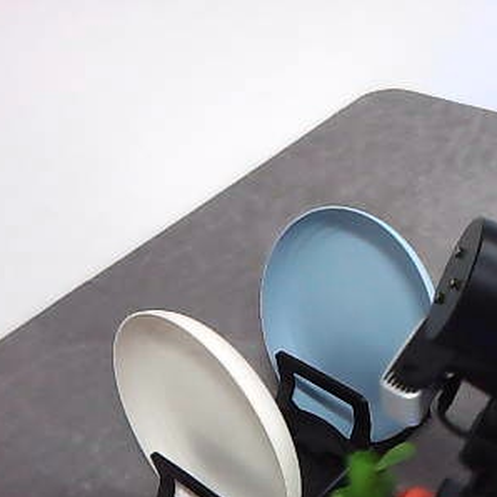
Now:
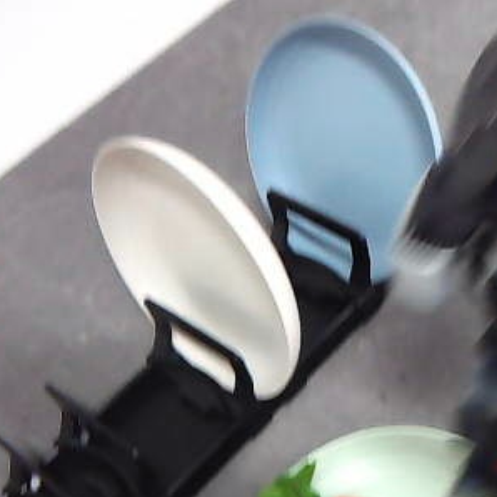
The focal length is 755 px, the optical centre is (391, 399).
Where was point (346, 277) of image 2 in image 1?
[347, 436]
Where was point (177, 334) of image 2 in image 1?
[180, 488]
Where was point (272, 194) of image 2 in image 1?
[281, 353]
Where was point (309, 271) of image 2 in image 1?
[312, 427]
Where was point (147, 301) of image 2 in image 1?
[154, 453]
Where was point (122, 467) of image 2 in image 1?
out of view
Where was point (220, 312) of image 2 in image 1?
[224, 469]
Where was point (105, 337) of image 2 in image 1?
[109, 487]
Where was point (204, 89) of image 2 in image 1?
[222, 253]
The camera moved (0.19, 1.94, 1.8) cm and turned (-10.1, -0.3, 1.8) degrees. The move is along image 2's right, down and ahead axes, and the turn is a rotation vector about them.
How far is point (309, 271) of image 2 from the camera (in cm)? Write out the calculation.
Match in image 1: (312, 427)
Lens distortion: small
Without the rotation = (312, 427) rotated by (10.1, 0.3, -1.8) degrees = (314, 296)
Parallax in y = 296 - 271 = 25 px
Pixels from centre = 296 - 399 = -103 px
Depth = (focal length × move down - pixels from centre × move ahead) / parallax = (755 × 1.94 - (-103) × 1.8) / 25 = (1464.7 - (-185.4)) / 25 = 1650.1 / 25 = 66.0 cm
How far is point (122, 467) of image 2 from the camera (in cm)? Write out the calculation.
Match in image 1: out of view, so can't triangulate
Depth by eye ≈ 55.0 cm
